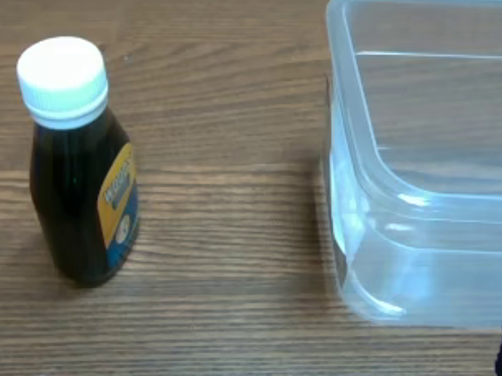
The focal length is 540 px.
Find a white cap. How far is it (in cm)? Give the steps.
Position in the image: (63, 83)
Edge pixels: (22, 91), (105, 74)
Apparent size = √((105 - 22)² + (91 - 74)²) = 85 px
True size ≈ 2.8 cm
Distance = focal length × true size / apparent size = 540 × 2.8 / 85 = 17.8 cm
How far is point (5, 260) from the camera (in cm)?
25.6
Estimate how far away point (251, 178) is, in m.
0.301
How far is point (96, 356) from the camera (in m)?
0.225
